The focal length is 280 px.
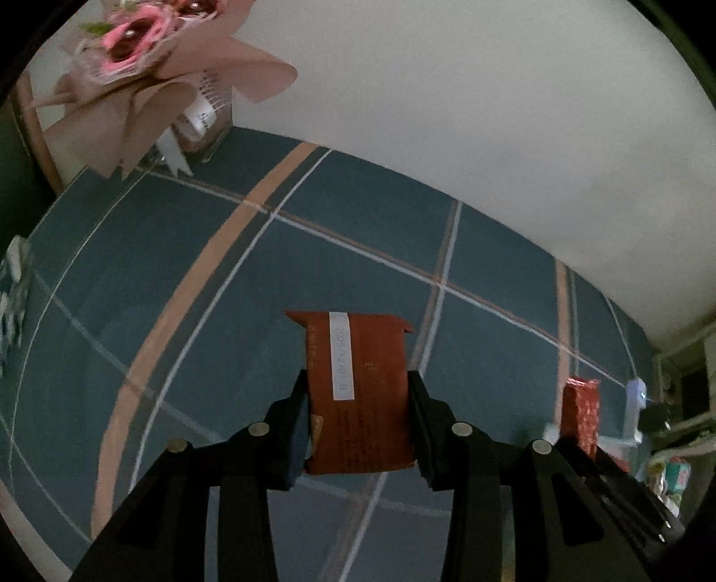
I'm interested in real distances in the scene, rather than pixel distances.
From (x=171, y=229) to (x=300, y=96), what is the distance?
0.245m

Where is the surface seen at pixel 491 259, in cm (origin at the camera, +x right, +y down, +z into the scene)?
(17.5, -6.1, 32.2)

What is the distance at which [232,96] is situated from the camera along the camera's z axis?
29.8 cm

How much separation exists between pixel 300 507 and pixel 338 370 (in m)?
0.159

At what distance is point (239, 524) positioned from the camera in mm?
41

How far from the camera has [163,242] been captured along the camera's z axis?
24.1cm

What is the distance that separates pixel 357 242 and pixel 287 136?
225 mm

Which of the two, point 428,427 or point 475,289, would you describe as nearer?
point 428,427

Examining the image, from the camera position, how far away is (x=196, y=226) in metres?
0.257

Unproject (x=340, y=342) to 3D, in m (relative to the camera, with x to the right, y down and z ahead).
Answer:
(-0.006, 0.014, 0.106)

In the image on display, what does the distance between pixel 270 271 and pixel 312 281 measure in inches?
1.66

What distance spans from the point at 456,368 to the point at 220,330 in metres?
0.223

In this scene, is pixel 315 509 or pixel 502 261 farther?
pixel 502 261

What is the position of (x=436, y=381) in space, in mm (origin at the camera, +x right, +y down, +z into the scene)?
(74, 70, 242)

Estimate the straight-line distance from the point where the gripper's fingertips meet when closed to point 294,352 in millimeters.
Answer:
111

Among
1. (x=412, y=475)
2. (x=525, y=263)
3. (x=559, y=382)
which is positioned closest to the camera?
(x=412, y=475)

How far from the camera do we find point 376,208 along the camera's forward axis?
1.036ft

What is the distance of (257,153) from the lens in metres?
0.322

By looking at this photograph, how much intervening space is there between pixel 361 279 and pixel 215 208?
0.616 feet

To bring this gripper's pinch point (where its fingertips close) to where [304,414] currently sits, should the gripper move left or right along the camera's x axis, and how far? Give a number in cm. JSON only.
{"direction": "left", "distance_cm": 1.8}

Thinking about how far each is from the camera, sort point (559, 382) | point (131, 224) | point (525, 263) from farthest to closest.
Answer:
point (525, 263) → point (559, 382) → point (131, 224)

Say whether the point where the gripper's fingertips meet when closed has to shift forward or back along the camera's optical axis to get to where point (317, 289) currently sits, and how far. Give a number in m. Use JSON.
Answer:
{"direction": "forward", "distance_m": 0.126}

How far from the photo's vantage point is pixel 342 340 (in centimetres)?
10.6

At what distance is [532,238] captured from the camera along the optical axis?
361 mm

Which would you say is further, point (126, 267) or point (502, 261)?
point (502, 261)

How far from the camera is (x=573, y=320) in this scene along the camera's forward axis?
317 millimetres

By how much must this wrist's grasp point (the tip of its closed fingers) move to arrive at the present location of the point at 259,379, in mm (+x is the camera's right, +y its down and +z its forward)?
(-80, 26, 82)
